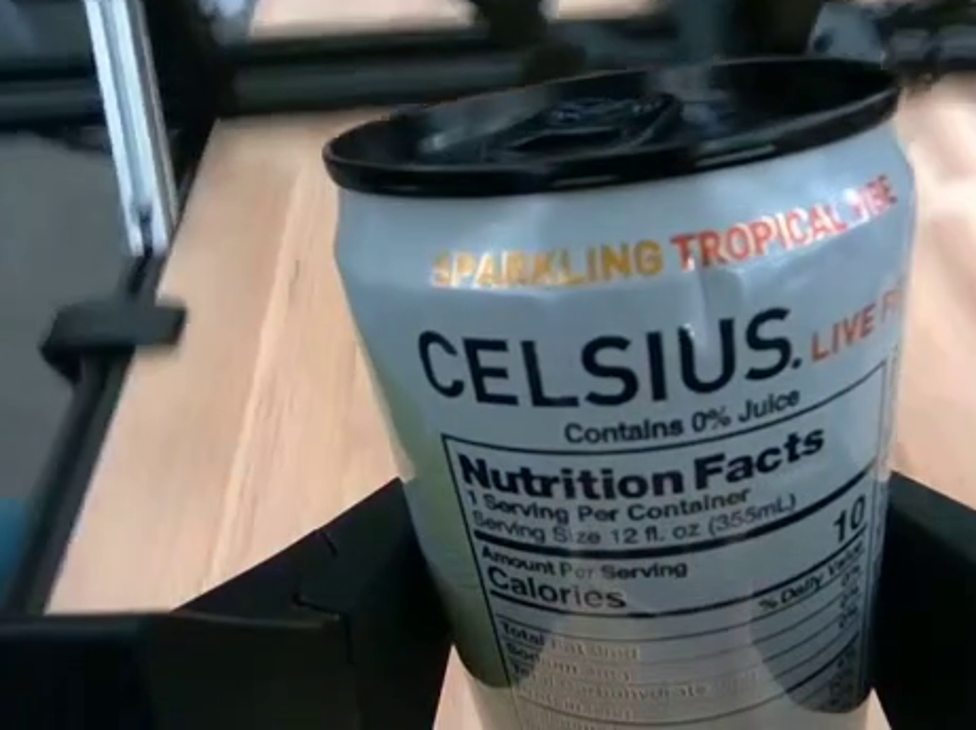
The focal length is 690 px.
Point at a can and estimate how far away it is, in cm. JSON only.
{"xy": [623, 246], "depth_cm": 5.1}
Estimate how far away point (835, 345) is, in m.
0.057
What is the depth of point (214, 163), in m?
0.397
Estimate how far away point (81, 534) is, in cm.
26.4
